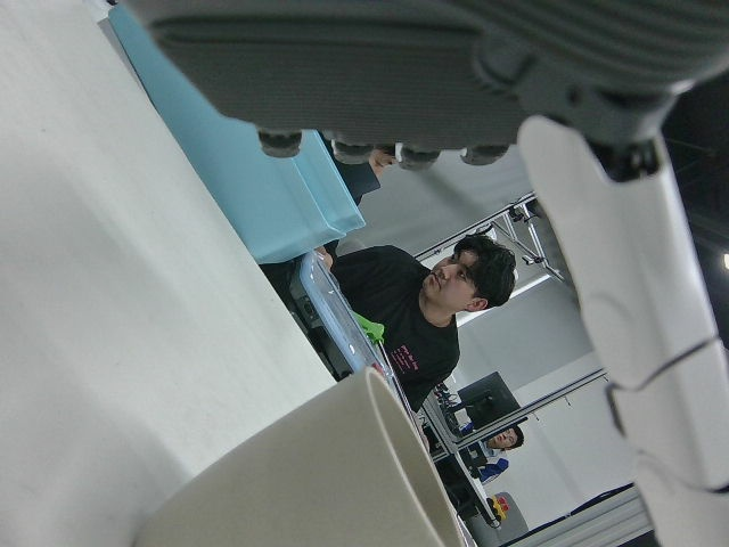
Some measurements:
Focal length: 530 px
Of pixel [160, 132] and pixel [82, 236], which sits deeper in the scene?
pixel [160, 132]
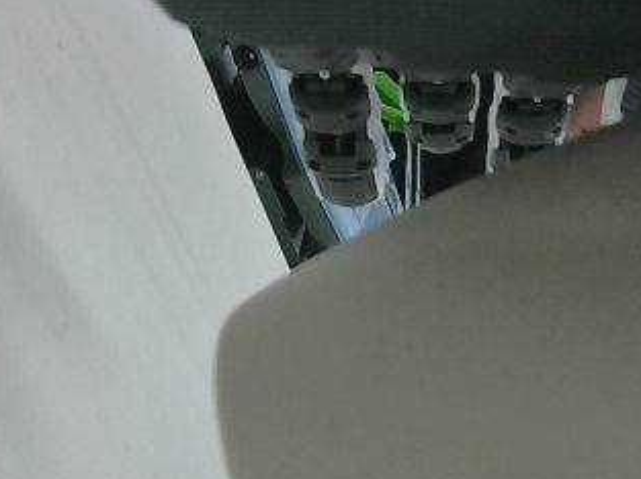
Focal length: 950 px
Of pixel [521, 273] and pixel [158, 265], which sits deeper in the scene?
pixel [158, 265]
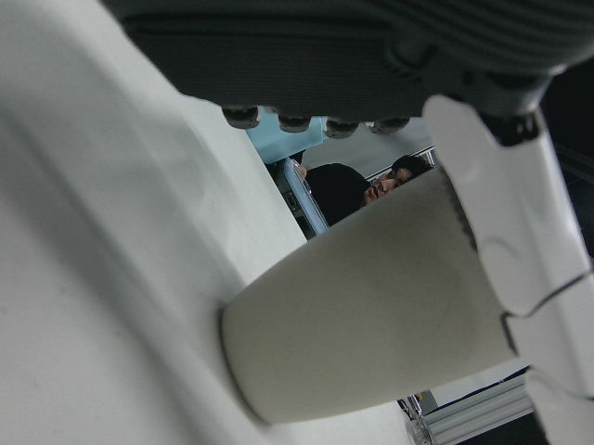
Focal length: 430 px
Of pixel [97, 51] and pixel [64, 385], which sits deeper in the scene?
pixel [97, 51]
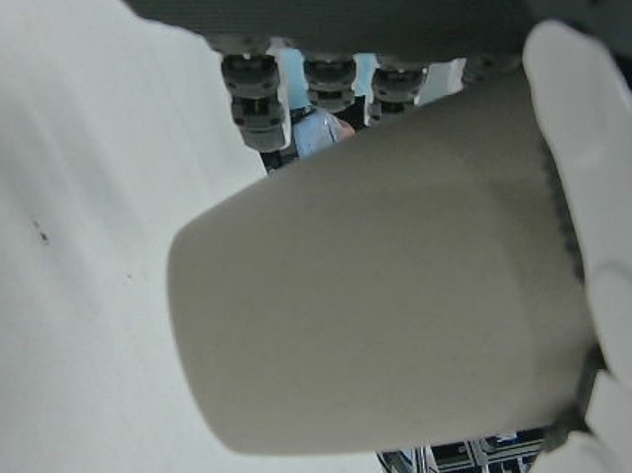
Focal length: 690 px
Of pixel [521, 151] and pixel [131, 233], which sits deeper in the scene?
pixel [131, 233]
